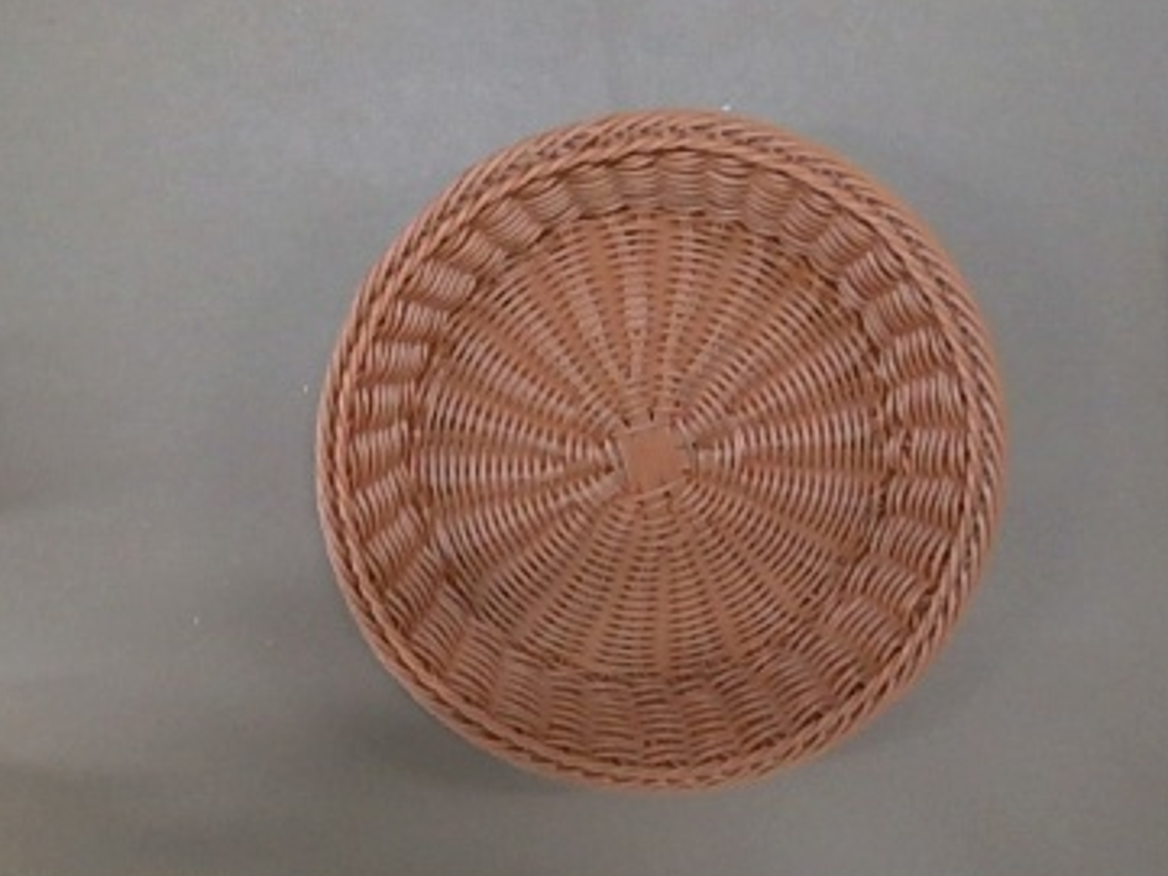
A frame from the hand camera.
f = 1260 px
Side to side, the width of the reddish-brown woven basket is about 0.289 m.
